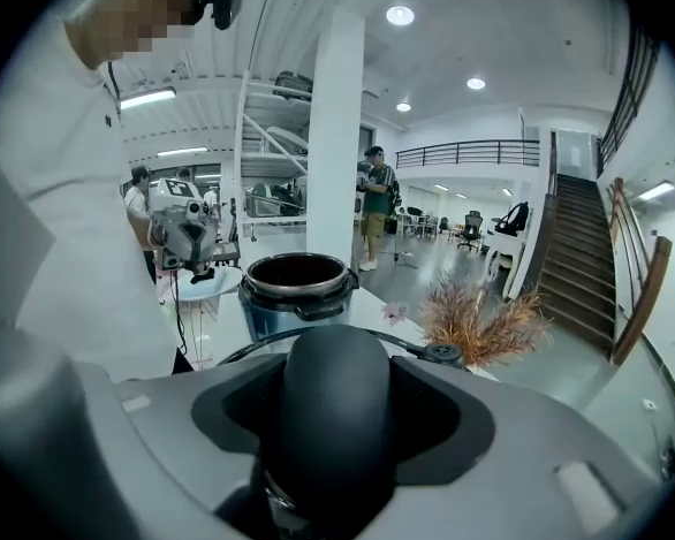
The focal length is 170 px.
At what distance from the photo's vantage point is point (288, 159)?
1051 mm

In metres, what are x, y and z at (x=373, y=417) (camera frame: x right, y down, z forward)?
(0.018, 0.074, 0.071)

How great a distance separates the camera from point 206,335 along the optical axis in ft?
4.42

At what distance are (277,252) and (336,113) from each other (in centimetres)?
104.9

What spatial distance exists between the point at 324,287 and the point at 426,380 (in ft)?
0.82

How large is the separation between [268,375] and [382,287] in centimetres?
206.7

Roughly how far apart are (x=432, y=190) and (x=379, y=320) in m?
8.11

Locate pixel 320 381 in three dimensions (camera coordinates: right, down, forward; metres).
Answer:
(-0.009, 0.057, 0.080)

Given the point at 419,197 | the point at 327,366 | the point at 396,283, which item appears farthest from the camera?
the point at 419,197

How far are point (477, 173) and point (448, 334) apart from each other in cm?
685.0

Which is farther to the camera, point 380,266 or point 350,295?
point 380,266

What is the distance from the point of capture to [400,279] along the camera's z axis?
2.29 metres

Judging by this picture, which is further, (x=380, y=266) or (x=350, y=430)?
(x=380, y=266)

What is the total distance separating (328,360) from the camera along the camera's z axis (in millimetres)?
91

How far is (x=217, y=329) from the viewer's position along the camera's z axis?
468 mm

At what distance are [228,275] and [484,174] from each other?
23.020ft

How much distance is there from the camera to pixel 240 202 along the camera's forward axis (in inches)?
38.62

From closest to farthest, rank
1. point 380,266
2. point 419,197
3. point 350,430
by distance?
point 350,430
point 380,266
point 419,197

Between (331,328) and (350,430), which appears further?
(331,328)

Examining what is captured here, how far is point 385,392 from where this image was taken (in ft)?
0.27

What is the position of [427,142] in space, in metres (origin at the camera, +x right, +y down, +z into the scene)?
(3.445, -4.970, 5.391)

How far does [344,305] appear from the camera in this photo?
0.32 m

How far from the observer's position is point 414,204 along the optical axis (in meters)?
6.96
